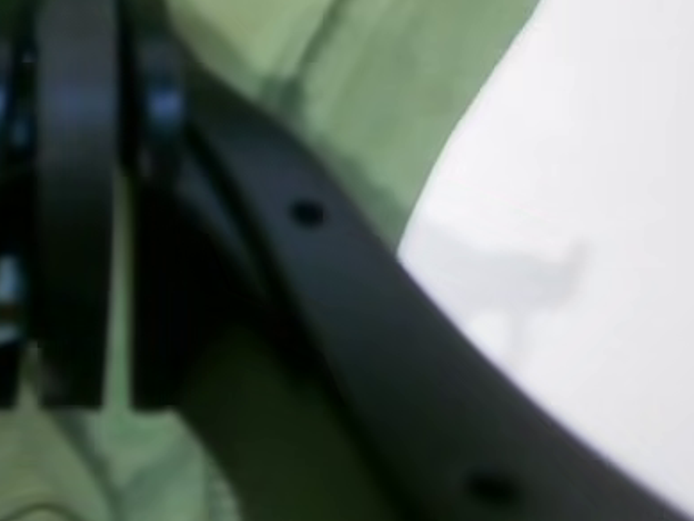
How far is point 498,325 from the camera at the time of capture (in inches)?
8.01

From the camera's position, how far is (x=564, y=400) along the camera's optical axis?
218 mm

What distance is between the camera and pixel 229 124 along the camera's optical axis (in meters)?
0.093

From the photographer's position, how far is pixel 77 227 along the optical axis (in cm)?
8.7

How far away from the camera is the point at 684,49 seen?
0.179 metres

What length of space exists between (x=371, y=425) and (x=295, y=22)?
10.2 centimetres

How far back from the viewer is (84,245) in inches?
3.44

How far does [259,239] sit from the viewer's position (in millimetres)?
81

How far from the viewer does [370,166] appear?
0.173 meters

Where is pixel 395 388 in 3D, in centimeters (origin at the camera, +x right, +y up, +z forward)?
(0.3, -0.8, 6.9)

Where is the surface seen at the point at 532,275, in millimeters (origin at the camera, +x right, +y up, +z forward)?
(32, -2, 198)

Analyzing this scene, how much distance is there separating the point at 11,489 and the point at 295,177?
12.8 cm

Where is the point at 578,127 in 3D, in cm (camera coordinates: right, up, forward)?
(3.8, 2.4, 18.3)

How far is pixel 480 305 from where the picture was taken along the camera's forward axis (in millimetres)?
199

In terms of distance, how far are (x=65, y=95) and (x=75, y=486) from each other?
0.122 meters
